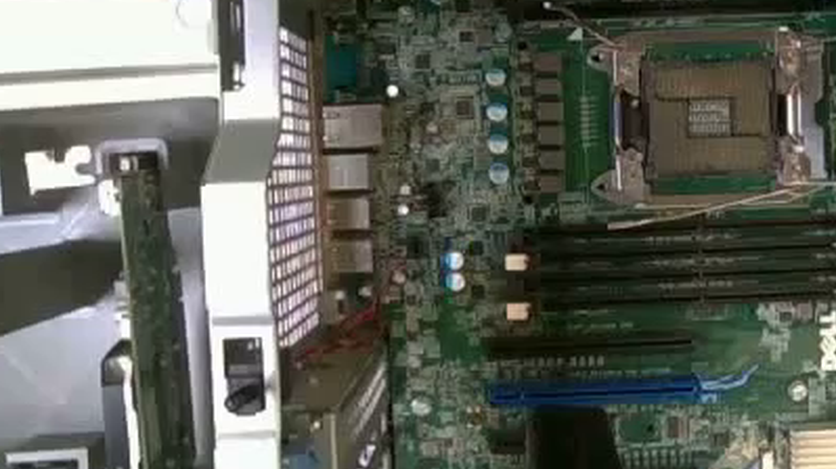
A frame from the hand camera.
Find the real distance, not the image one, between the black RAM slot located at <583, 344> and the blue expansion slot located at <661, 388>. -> Just about 3.8 centimeters.
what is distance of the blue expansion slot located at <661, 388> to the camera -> Somewhere near 35.2 centimeters.
